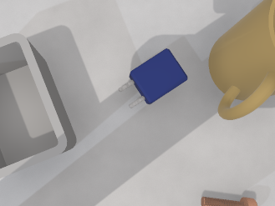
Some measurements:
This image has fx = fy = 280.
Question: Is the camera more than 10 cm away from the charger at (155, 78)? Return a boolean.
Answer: true

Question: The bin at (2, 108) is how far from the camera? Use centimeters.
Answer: 26.8 cm

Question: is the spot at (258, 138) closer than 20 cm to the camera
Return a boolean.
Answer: false

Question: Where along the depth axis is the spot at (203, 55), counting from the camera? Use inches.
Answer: 11.8 in

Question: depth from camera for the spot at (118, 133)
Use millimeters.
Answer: 281 mm

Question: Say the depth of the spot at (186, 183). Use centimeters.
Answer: 28.2 cm

